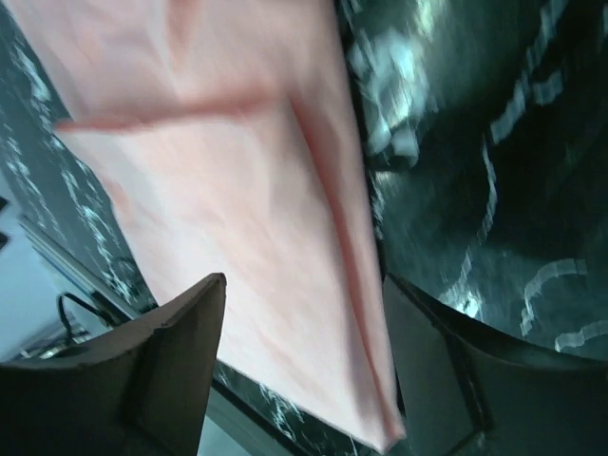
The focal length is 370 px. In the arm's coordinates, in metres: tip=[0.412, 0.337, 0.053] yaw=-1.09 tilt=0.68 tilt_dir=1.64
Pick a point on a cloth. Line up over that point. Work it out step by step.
Cloth: at (214, 128)
Spot straight below the gripper: (334, 251)
Offset right in the image ≈ -0.063 m
Offset up in the image ≈ 0.044 m
Image right, in the arm's axes = (cos(yaw), sin(yaw)) = (cos(-1.09), sin(-1.09)) = (0.462, -0.887)
Image up, in the arm's axes = (-sin(yaw), cos(yaw)) = (0.887, 0.462)
Move = offset right × image right + offset up × image up = -0.063 × (0.462, -0.887) + 0.044 × (0.887, 0.462) = (0.010, 0.076) m
New position = tip + move = (0.412, 0.337) + (0.010, 0.076) = (0.422, 0.413) m
Length of the move = √(0.010² + 0.076²) = 0.077 m
Already lined up (within 0.02 m)? 0.077 ≥ 0.02, so no
